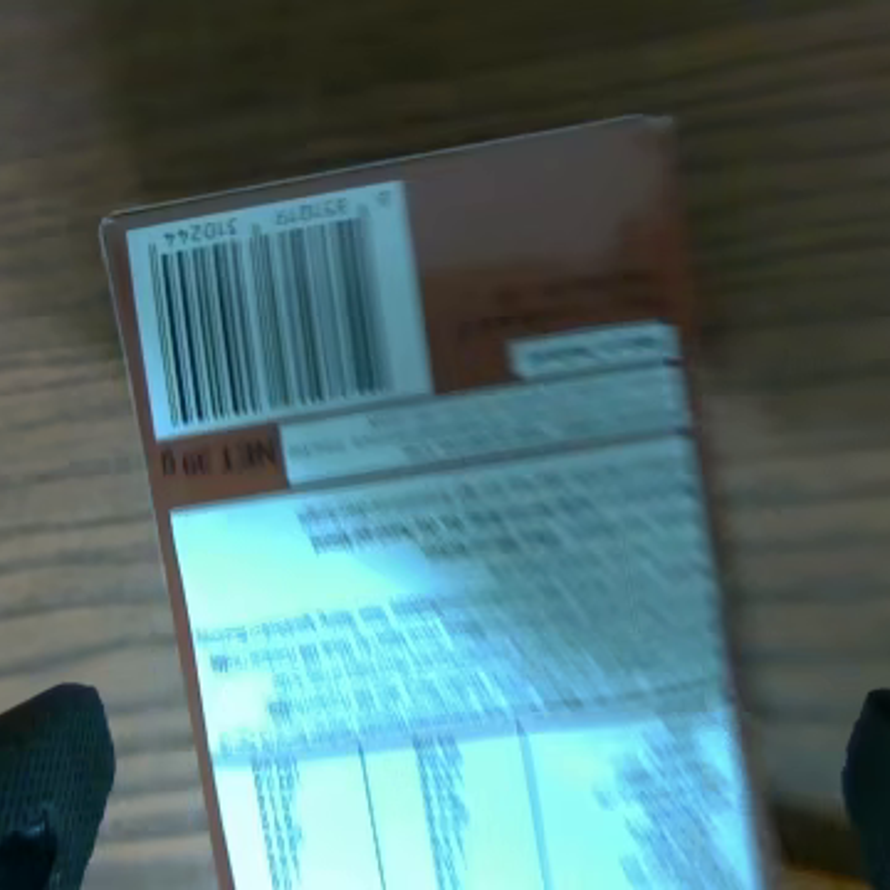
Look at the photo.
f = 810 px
> Approach-axis distance from fingertips to the carton at <414, 470>, please.
2.1 centimetres
> Work out whether, in its camera frame, the gripper shifts up or down to point straight at the carton at <414, 470>.
up
> what sideways move puts the gripper in line with the carton at <414, 470>?
left 0.6 centimetres
